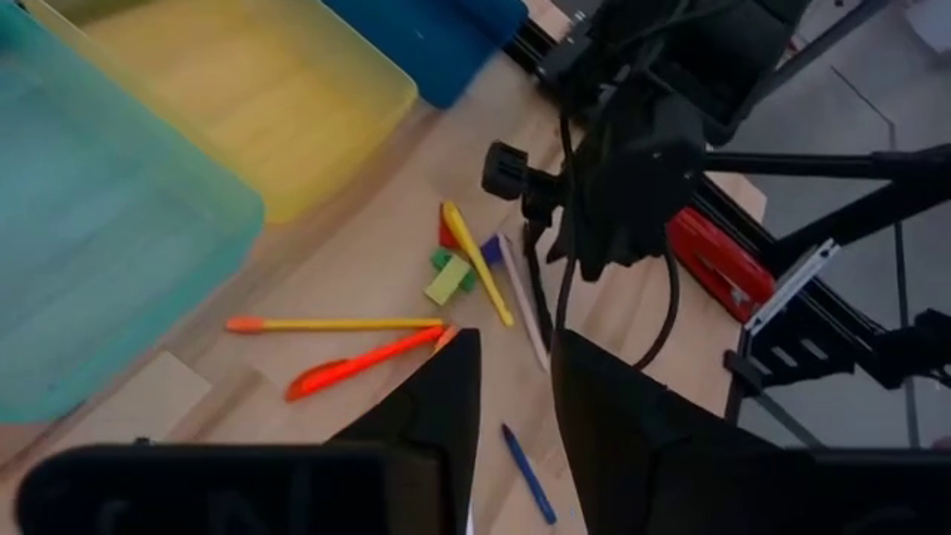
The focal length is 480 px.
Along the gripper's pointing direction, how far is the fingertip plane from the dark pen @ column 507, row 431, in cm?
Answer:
24.6 cm.
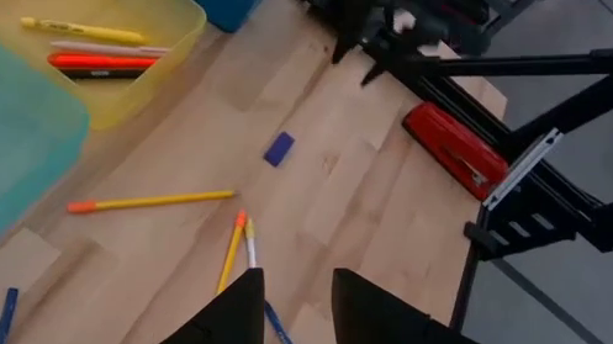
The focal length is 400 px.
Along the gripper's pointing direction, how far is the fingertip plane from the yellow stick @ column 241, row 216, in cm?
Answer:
33.1 cm.
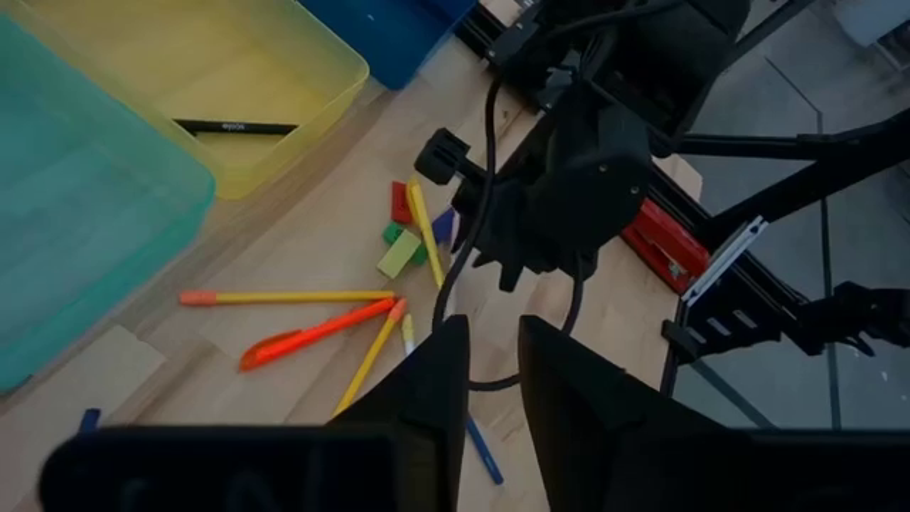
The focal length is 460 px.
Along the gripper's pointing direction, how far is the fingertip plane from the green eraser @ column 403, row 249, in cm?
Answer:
33.0 cm.
